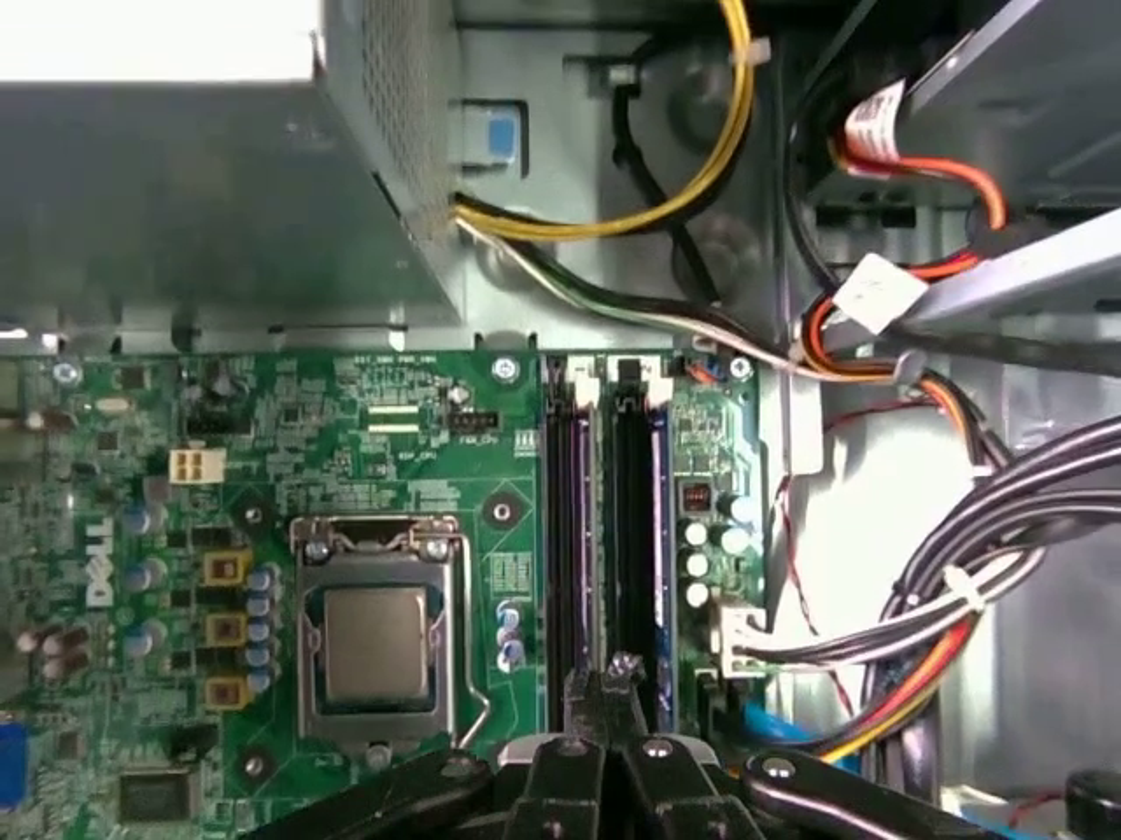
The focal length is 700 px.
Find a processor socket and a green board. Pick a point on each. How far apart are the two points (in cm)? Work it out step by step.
Processor socket: pixel (375, 639), depth: about 20.4 cm
Green board: pixel (437, 473), depth: about 21.2 cm
Difference across the image: about 5.1 cm
Depth difference = 21.2 - 20.4 = 0.8 cm
Straight-line distance = sqrt(difference across the image^2 + depth difference^2) = sqrt(5.1^2 + 0.8^2) = 5.2 cm
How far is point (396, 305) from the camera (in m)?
0.190
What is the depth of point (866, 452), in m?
0.233
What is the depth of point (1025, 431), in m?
0.174
